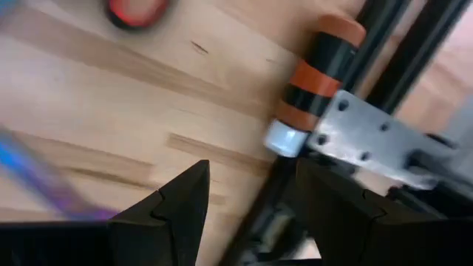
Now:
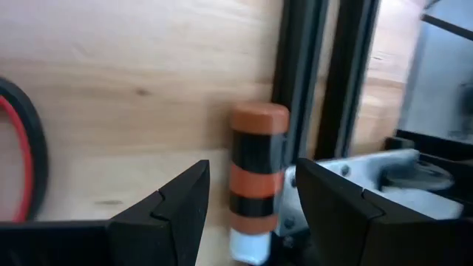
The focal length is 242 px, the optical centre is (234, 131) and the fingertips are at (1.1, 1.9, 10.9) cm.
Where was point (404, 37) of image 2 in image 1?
out of view
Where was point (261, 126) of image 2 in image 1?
[339, 30]
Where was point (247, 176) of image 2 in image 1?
[308, 71]
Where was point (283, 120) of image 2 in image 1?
[360, 35]
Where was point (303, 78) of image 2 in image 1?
[388, 15]
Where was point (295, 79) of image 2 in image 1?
[383, 10]
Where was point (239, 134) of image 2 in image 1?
[318, 33]
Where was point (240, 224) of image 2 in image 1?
[286, 111]
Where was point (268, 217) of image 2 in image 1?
[311, 114]
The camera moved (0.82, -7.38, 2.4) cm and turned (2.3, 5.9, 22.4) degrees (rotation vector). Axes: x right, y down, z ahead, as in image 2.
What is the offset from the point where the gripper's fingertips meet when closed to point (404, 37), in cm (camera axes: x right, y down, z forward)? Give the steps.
Same point in image 1: out of view, so can't triangulate
Estimated depth ≈ 22.5 cm
Right of the camera ≈ 16.0 cm
Down from the camera ≈ -8.8 cm
From the fingertips = (right, down, depth) − fingertips = (16.0, -8.8, 22.5) − (1.1, 1.9, 10.9) = (14.9, -10.7, 11.6) cm
Would the fingertips close on that exact spot? no
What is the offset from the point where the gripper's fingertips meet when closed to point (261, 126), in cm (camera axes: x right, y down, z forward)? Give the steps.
Same point in image 1: (339, 30)
Lens distortion: small
Without the rotation = (339, 30) rotated by (-2.3, -5.9, -22.4) degrees = (268, 18)
Parallax in y = 18 − 126 = -108 px
Pixels from centre = 18 − 131 = -113 px
Depth = (focal length × move down − pixels from centre × move ahead) ÷ parallax = (242 × (-7.38) − (-113) × 2.4) ÷ (-108) = (-1785.96 − (-271.2)) ÷ (-108) = -1514.76 ÷ (-108) = 14.0 cm
Right of the camera = (x − centre x) × depth ÷ focal length = (261 − 234) × 14.0 ÷ 242 = 1.6 cm
Down from the camera = (y − centre y) × depth ÷ focal length = (126 − 131) × 14.0 ÷ 242 = -0.3 cm
From the fingertips = (right, down, depth) − fingertips = (1.6, -0.3, 14.0) − (1.1, 1.9, 10.9) = (0.5, -2.2, 3.1) cm
Would the fingertips close on that exact spot? no
